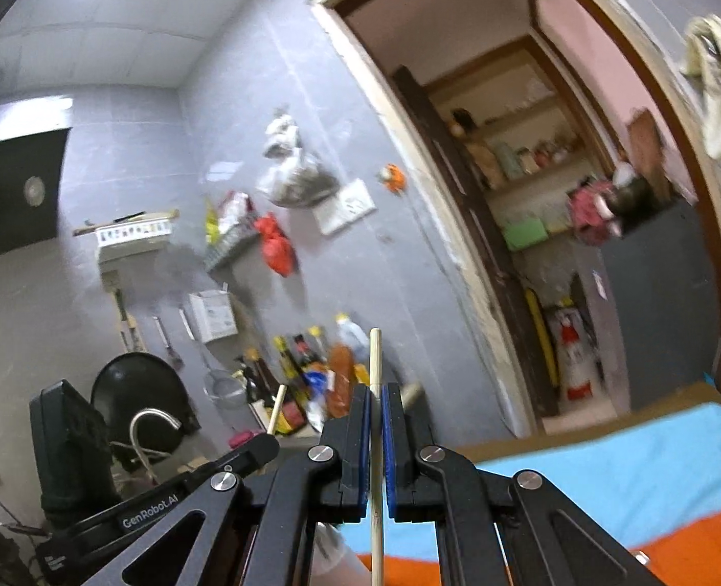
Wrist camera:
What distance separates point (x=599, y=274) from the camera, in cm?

Point (x=599, y=274) has a depth from the camera of 85.6 centimeters.

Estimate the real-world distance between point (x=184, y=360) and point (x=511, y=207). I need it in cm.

In the real scene, point (x=184, y=360) and point (x=511, y=207) are separated by 189.9 centimeters, point to point.

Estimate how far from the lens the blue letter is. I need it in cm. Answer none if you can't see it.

none

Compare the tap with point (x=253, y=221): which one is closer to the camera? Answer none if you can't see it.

Of the tap and point (x=253, y=221), the lower depth value goes to the tap.

